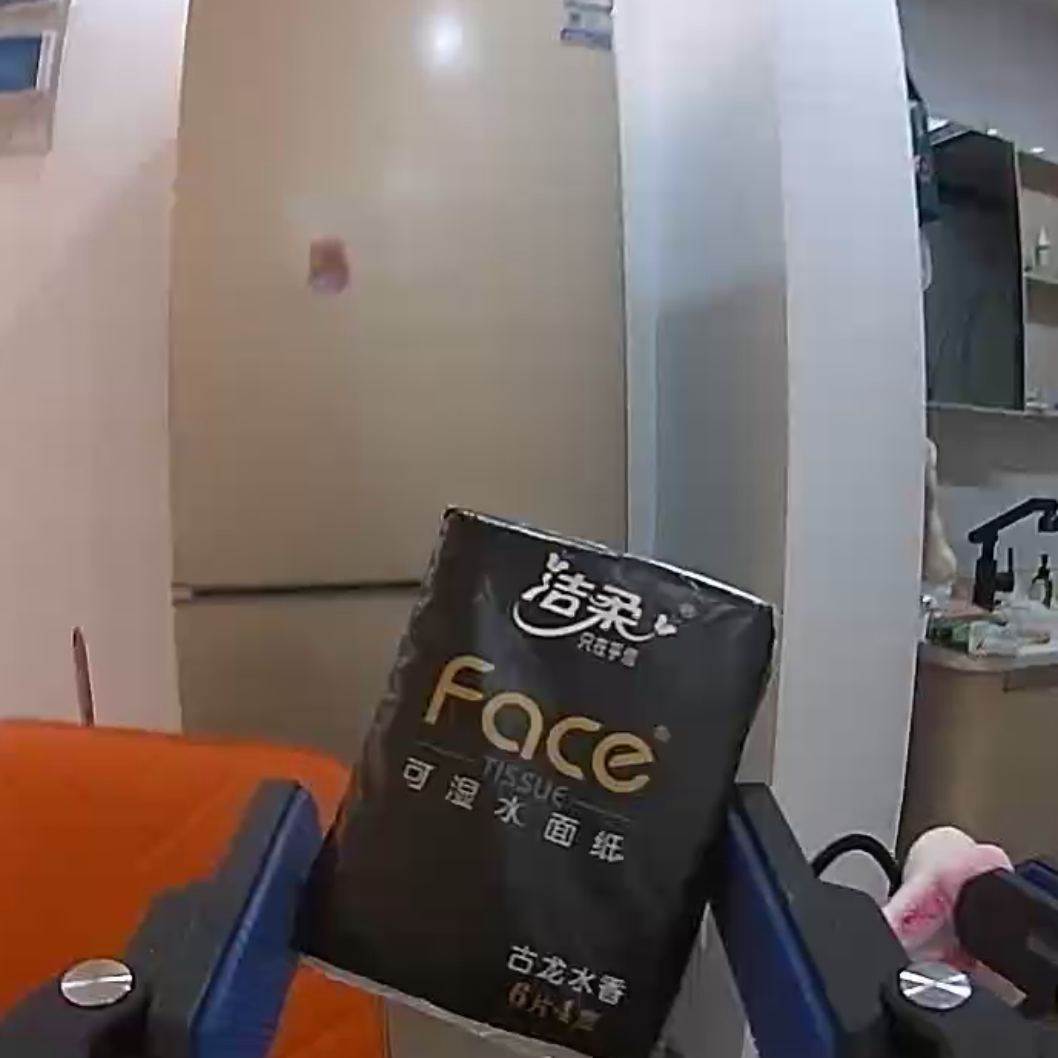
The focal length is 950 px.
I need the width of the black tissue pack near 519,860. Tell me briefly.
Something like 4.5 centimeters.
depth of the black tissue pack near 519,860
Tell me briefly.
It's roughly 10.8 centimeters from the lens.
